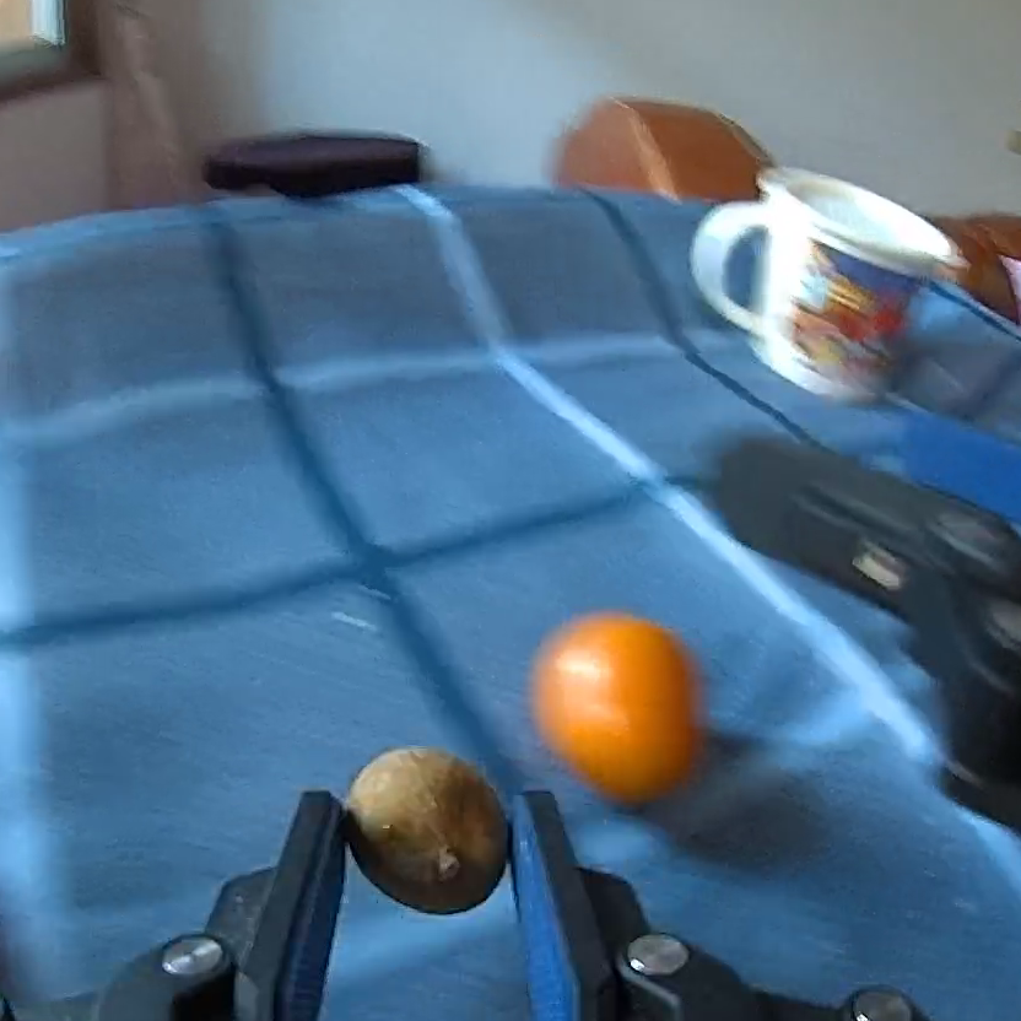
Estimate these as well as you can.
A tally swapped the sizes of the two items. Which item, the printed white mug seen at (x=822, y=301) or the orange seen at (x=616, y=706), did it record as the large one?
the orange
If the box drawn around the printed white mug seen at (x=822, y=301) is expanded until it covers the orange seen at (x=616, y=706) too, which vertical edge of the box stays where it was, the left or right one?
right
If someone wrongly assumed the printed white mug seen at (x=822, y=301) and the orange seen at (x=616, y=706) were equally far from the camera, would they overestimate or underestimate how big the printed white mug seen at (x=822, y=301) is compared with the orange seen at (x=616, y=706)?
underestimate
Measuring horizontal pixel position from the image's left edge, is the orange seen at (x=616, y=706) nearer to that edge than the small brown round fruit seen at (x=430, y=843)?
no
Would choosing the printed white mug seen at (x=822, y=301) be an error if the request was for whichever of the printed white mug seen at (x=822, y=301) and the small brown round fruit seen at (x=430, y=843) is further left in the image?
yes
